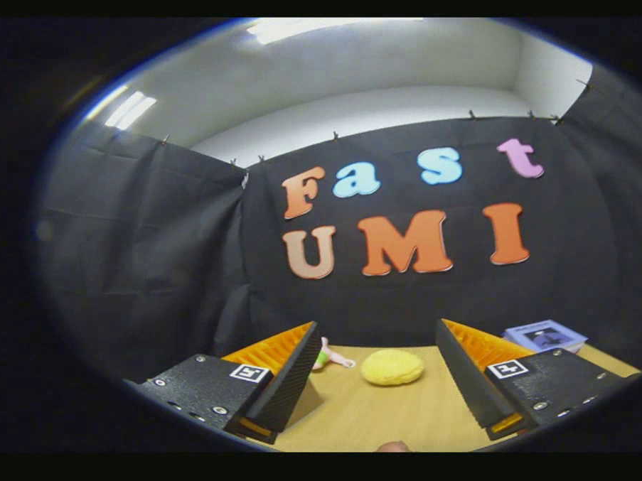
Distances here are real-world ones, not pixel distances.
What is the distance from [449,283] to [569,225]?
569mm

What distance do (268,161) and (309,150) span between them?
29.0 cm

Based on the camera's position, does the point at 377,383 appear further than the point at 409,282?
No

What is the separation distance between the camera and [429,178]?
80.1 centimetres

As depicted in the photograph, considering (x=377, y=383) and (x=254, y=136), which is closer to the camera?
(x=377, y=383)

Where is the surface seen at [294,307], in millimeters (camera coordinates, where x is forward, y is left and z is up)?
(1029, 132, -346)

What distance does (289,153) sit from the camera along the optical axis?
1.19m

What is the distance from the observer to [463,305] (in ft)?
2.21

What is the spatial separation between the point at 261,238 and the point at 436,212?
0.84 metres

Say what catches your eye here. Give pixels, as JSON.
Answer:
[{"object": "blue-covered book", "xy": [545, 335]}]

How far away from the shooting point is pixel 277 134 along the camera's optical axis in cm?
147.8

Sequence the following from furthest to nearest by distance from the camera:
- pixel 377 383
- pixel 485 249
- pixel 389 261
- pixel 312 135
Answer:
pixel 312 135 > pixel 389 261 > pixel 485 249 > pixel 377 383

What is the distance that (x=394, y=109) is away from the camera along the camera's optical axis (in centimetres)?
121.1

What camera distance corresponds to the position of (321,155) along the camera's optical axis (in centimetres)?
106.9

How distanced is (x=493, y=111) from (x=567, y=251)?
1.14 meters

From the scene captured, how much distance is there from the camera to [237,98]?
141.0 centimetres

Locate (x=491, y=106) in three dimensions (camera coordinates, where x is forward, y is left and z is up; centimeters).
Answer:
(96.1, -102.4, 104.8)

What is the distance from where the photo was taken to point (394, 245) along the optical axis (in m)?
0.83
